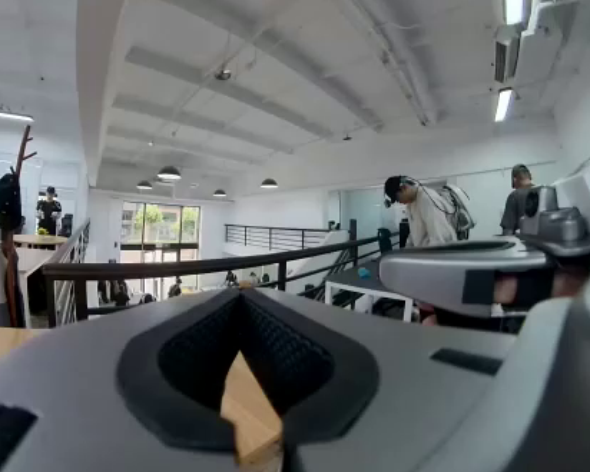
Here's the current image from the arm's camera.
**How far into the scene is the spot at 173,125, counting from the camera?
A) 13.0 feet
B) 19.2 feet
C) 28.2 feet
D) 8.9 feet**
A)

**Of the two, the spot at 380,10 and the spot at 375,130, which is closest to the camera?
A) the spot at 380,10
B) the spot at 375,130**
A)

**depth of the spot at 387,125
A) 16.3 feet
B) 8.5 feet**
A)

